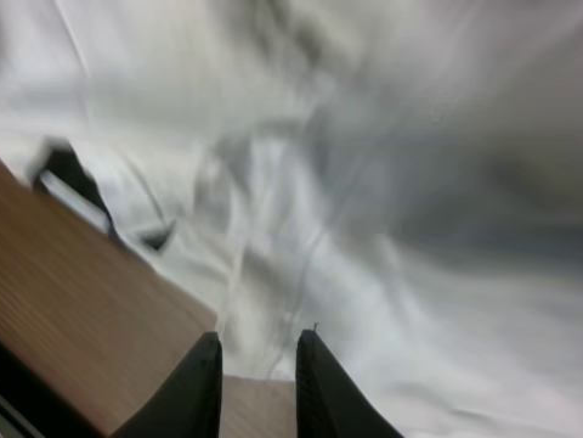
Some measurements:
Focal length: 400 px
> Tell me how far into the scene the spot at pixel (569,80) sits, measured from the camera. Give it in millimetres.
140 mm.
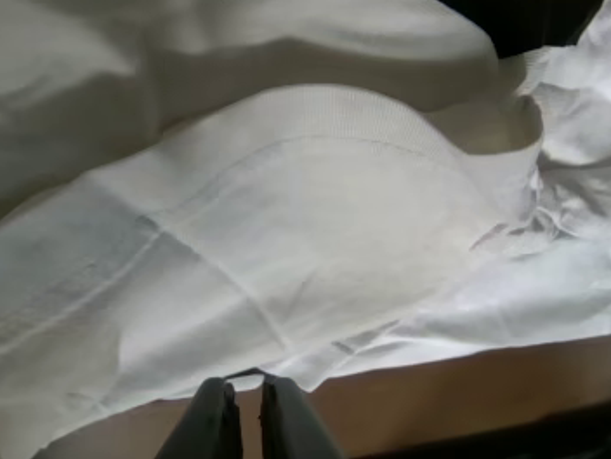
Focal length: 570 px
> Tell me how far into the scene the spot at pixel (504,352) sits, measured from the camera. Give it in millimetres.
338 mm.
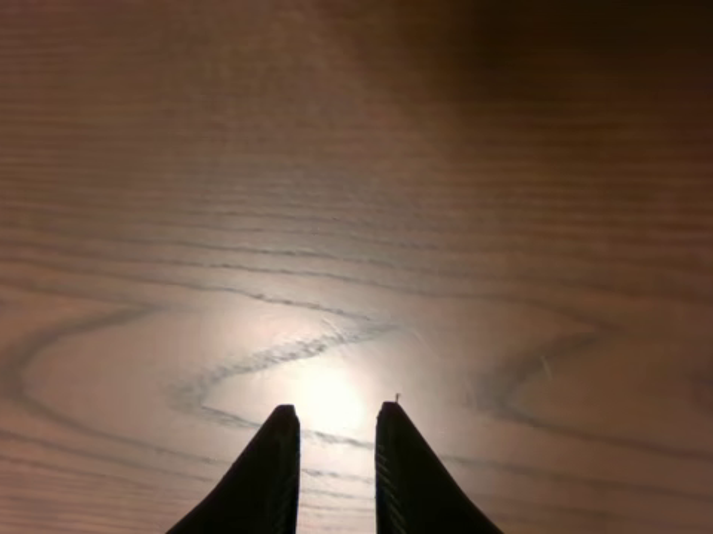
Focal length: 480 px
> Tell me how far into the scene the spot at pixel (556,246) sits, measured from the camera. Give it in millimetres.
195 mm.
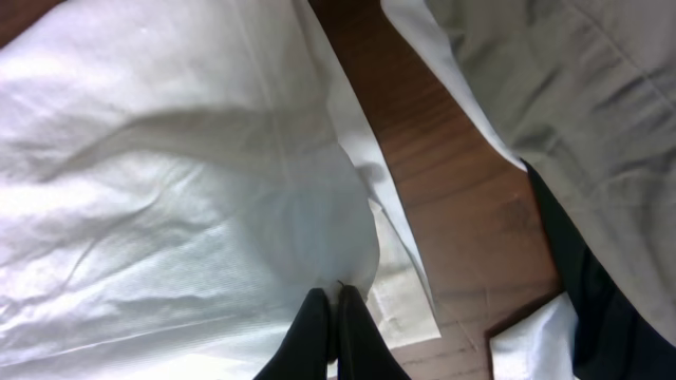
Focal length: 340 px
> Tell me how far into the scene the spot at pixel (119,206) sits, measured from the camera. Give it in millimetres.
173 mm.
